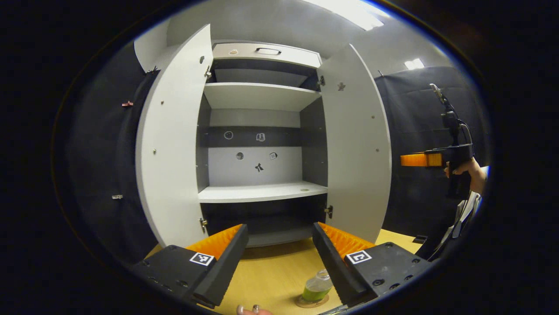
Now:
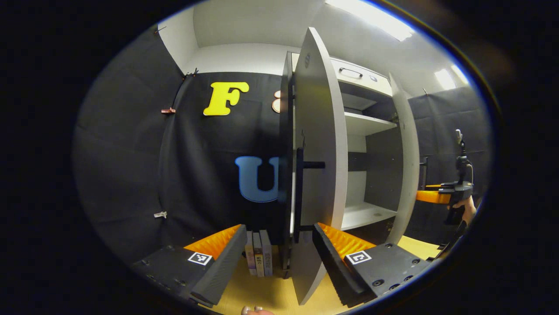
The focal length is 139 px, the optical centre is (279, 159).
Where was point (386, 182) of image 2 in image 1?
[317, 155]
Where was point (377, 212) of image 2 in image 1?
[305, 188]
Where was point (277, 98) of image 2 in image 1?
hidden
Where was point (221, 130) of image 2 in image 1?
hidden
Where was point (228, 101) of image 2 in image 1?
hidden
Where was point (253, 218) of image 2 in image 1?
hidden
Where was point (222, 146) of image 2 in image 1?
hidden
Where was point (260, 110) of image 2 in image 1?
hidden
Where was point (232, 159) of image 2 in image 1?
hidden
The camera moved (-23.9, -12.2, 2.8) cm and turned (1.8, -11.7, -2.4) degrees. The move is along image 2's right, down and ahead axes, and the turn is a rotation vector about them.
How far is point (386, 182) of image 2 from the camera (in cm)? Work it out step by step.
In image 1: (317, 155)
Lens distortion: too large to triangulate
Depth by eye: about 53.9 cm
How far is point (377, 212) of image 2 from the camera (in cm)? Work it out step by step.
In image 1: (305, 188)
Lens distortion: too large to triangulate
Depth by eye: about 48.5 cm
